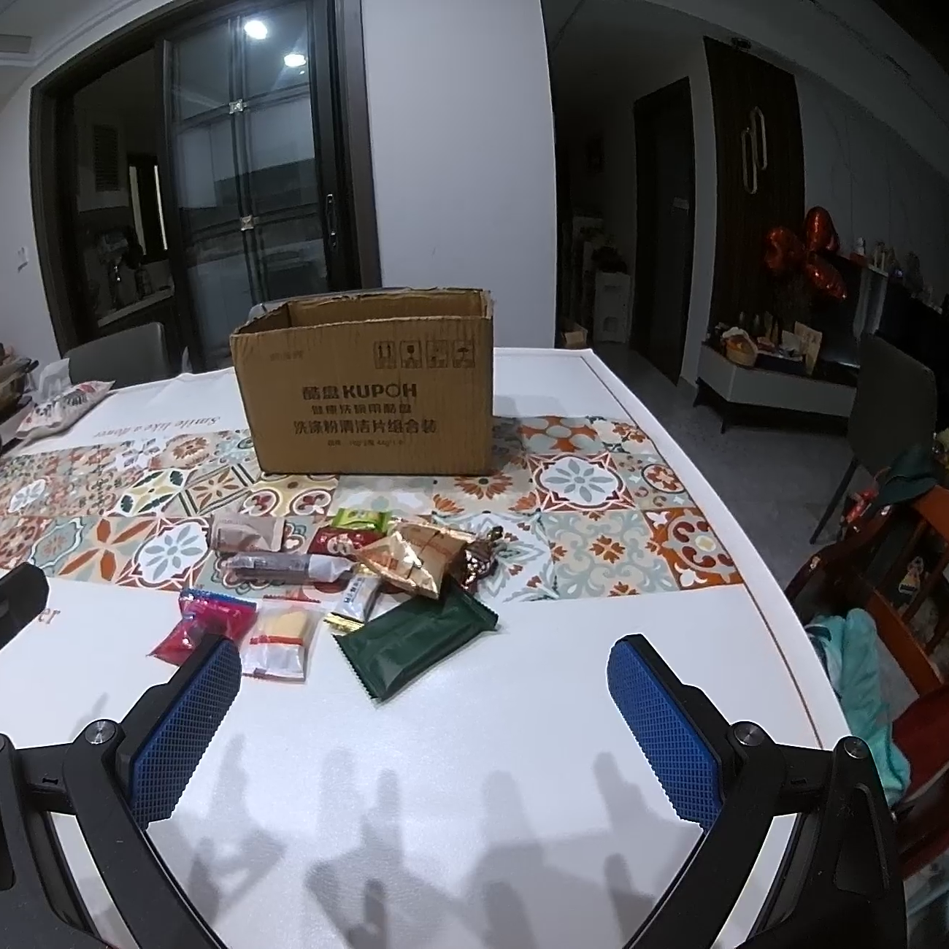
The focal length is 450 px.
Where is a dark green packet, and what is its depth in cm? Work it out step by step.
Location: (395, 647)
Edges: (355, 671), (474, 598)
Apparent size = √((474 - 355)² + (671 - 598)²) = 140 px
Physical size ≈ 8.6 cm
Depth = focal length · physical size / apparent size = 450 · 8.6 / 140 = 27.6 cm
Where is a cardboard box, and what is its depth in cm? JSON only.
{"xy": [366, 380], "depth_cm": 37.1}
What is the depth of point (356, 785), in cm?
19.6
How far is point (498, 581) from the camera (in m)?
0.310
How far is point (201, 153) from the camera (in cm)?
116.2
